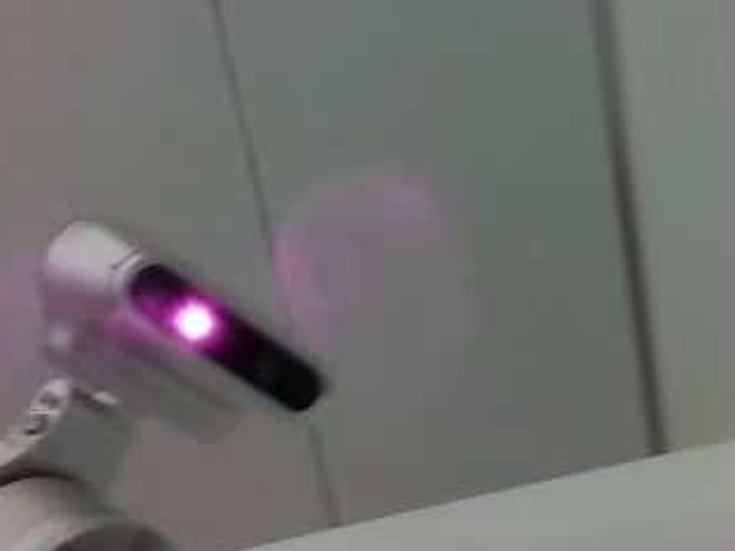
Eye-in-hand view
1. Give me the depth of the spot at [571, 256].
~4.7 feet
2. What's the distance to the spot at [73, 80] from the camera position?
~4.5 feet
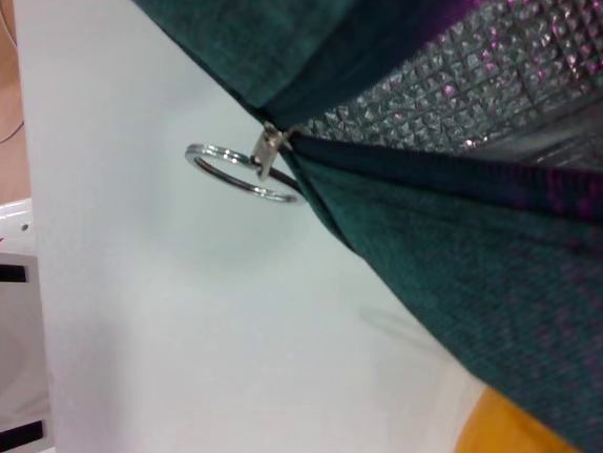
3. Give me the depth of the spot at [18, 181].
~3.7 feet
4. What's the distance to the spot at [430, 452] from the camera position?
~0.7 feet
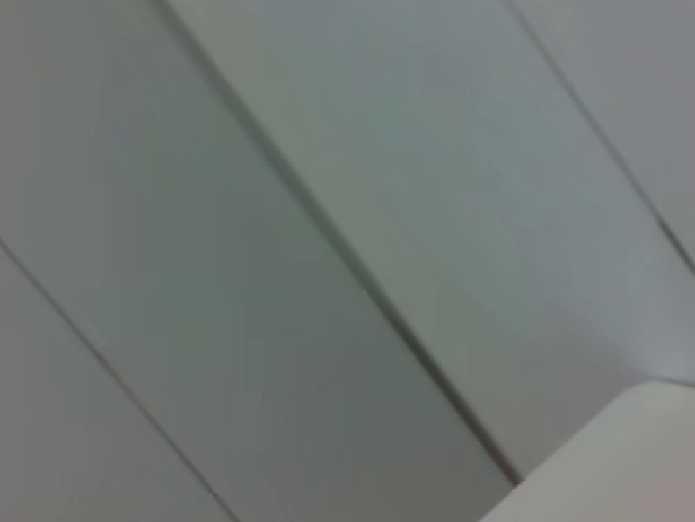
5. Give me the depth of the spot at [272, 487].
~4.6 feet
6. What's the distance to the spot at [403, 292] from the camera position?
~4.1 feet
